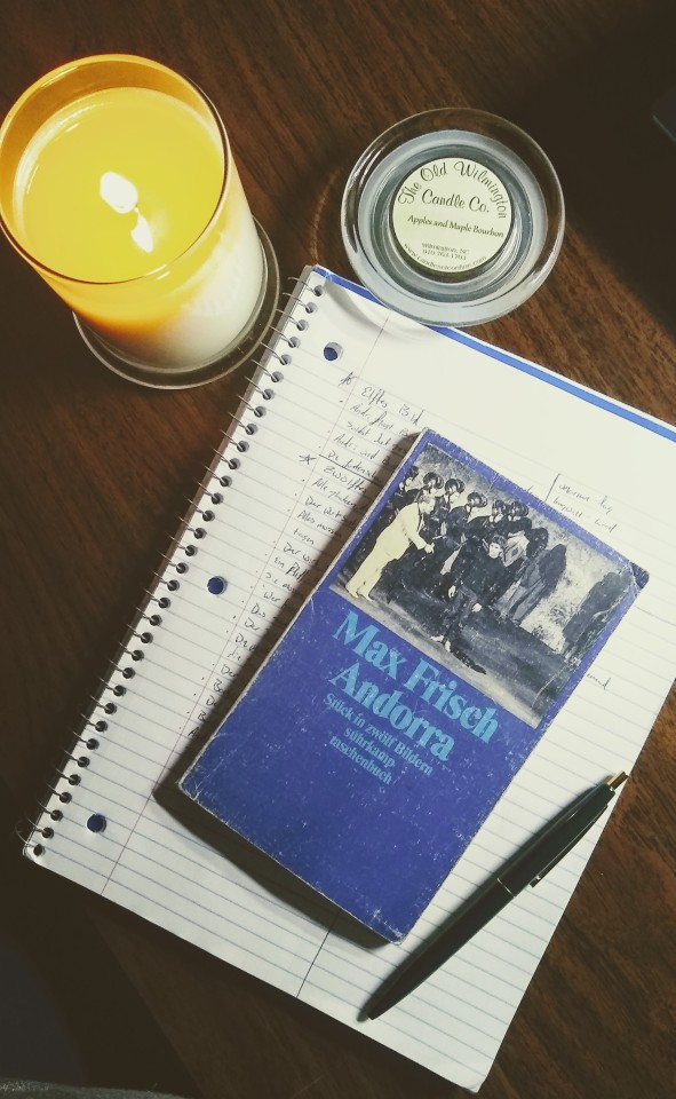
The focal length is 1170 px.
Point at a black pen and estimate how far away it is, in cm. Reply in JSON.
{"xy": [498, 893], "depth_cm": 47.8}
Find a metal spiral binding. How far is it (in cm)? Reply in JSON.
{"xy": [164, 582], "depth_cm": 49.7}
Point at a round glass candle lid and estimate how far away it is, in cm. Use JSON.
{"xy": [453, 218], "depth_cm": 47.7}
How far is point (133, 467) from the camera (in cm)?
50.6
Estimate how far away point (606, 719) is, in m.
0.487
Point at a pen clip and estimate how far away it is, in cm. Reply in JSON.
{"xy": [566, 850], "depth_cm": 47.5}
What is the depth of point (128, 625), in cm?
50.3
